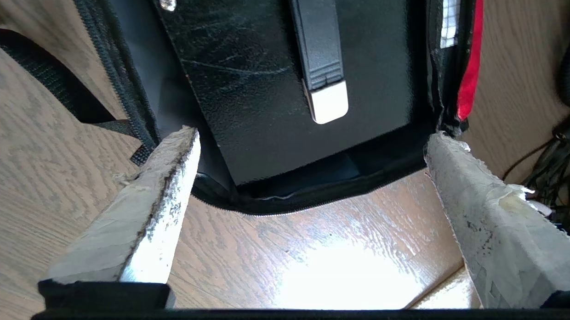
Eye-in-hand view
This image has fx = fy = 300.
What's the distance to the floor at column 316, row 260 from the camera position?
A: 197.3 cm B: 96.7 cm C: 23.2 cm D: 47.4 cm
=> D
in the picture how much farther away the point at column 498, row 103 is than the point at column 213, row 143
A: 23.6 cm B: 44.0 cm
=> A
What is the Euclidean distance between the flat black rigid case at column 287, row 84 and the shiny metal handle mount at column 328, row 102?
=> 2.9 cm
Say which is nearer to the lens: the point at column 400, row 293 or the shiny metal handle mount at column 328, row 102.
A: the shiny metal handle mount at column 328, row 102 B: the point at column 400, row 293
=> A
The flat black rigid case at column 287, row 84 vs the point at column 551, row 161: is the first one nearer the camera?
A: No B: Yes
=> B
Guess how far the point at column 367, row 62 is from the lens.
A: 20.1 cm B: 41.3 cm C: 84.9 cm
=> A
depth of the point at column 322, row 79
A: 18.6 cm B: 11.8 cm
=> A
